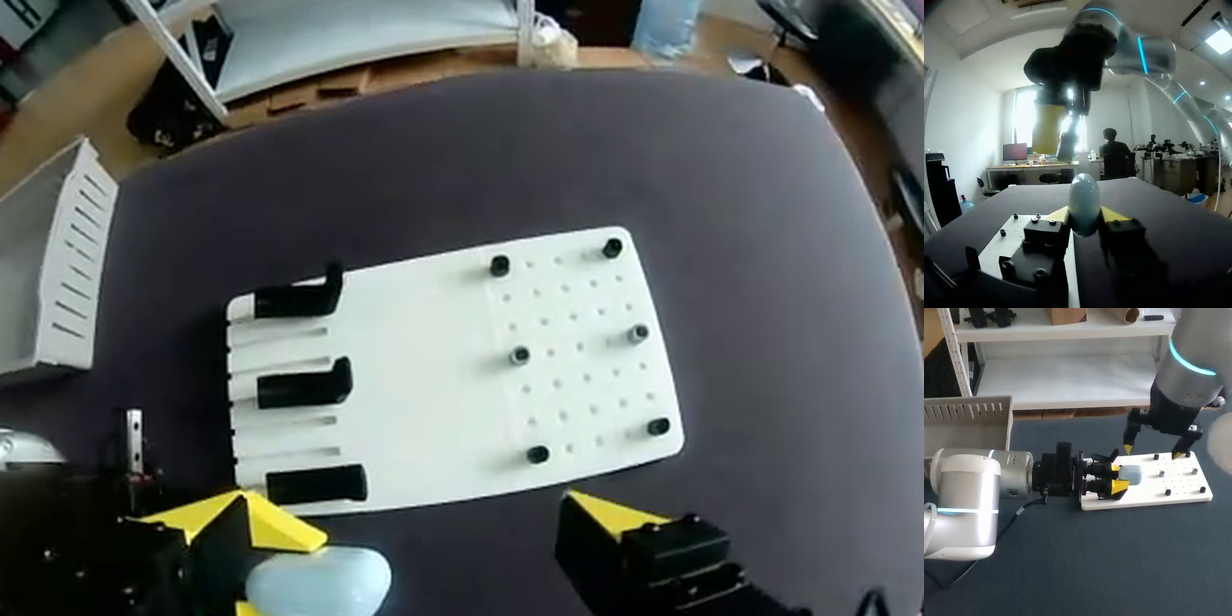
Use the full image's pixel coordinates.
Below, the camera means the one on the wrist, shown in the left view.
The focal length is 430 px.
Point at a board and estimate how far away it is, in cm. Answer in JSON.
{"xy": [422, 347], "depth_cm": 27.1}
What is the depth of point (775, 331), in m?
0.242
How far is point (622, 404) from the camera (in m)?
0.245
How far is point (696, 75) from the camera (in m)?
0.307
